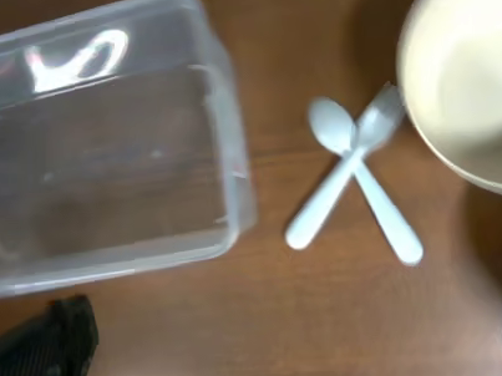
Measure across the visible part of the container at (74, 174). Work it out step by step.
Actual size ≈ 19.3 cm
Edges: (33, 27), (81, 281)
Size in the image = √((81 - 33)² + (281 - 27)²) = 258 px
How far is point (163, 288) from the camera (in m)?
0.375
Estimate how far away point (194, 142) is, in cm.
37.6
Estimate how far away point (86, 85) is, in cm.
39.7
